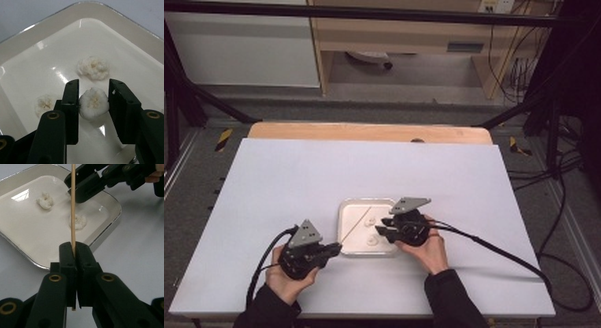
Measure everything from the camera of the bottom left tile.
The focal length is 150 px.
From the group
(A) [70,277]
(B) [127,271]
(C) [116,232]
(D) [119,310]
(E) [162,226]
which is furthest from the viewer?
(E) [162,226]

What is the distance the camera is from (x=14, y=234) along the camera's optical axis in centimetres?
16.3

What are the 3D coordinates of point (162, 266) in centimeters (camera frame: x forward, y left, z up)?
(19.2, -9.3, -2.4)

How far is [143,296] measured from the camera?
163 mm

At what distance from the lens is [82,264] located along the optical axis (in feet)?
0.253

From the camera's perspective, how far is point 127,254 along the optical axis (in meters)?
0.189

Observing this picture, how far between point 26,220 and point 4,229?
0.029 meters

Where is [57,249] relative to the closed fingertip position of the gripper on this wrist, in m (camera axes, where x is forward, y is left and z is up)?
(0.053, 0.018, 0.003)

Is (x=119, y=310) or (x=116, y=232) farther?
(x=116, y=232)

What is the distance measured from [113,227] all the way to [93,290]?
0.491 ft

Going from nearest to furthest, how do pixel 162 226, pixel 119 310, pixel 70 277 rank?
1. pixel 119 310
2. pixel 70 277
3. pixel 162 226

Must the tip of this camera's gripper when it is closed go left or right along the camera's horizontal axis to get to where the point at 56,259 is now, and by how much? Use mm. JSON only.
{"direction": "left", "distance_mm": 19}

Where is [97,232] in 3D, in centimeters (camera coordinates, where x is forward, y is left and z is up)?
(19.5, -1.9, 1.8)

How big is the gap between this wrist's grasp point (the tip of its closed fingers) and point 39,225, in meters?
0.085

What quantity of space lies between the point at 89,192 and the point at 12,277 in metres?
0.131

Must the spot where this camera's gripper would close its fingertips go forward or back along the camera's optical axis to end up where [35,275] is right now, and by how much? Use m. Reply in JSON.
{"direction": "forward", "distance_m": 0.031}

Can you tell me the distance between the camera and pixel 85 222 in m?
0.195

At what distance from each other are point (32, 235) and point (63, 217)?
0.049m

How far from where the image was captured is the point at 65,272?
0.248ft

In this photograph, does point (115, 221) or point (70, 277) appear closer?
point (70, 277)

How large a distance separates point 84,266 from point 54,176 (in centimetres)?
21.5

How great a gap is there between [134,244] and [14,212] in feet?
0.524

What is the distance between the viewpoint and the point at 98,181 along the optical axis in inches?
6.95

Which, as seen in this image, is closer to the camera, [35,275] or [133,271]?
[35,275]

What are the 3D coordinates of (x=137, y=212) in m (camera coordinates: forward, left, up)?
(0.241, -0.083, 0.050)

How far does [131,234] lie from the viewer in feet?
0.691

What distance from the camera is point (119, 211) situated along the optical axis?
20.4 cm
